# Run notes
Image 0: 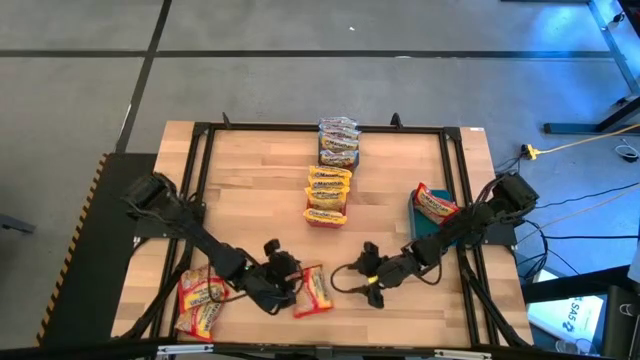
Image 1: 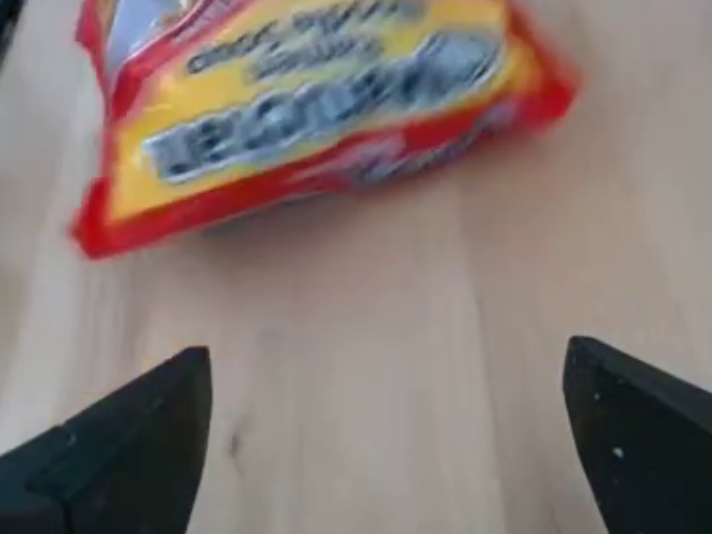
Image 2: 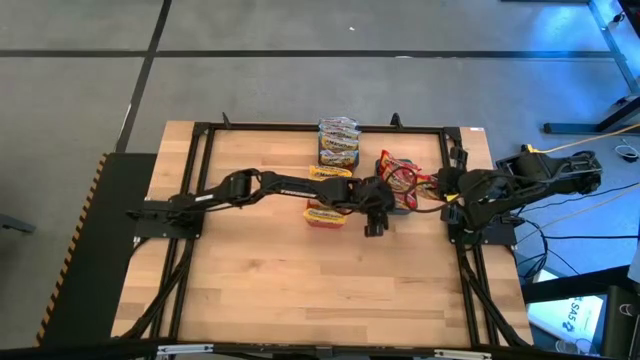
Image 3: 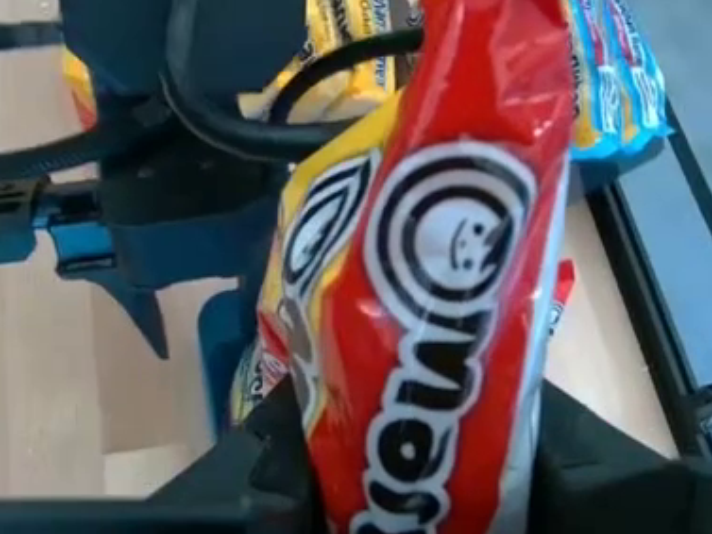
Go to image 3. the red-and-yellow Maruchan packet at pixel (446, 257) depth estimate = 6.1 centimetres
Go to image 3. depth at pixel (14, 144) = 37.1 centimetres
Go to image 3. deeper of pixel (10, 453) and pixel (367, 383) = pixel (10, 453)
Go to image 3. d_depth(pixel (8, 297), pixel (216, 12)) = 18.5 centimetres
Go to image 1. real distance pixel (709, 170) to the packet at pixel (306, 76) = 10.5 centimetres
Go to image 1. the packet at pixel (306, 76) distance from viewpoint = 15.8 centimetres
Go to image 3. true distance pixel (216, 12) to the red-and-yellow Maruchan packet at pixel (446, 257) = 11.6 centimetres
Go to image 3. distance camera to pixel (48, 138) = 38.0 centimetres
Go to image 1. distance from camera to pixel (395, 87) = 15.8 centimetres
